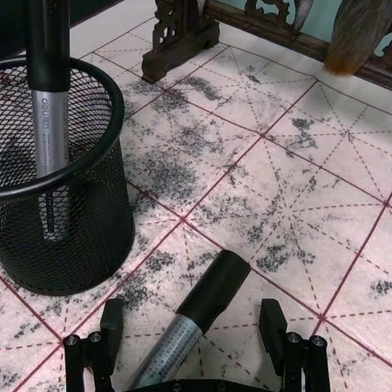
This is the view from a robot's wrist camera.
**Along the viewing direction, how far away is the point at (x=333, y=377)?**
Seen from the camera, the point at (x=333, y=377) lies at a depth of 6.8 inches.

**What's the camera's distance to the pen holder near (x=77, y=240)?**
The range from the camera to the pen holder near (x=77, y=240) is 6.3 inches.

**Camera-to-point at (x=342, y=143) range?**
The depth at the point at (x=342, y=143) is 10.8 inches.

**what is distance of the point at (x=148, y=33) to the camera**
The point at (x=148, y=33) sits 14.1 inches from the camera.

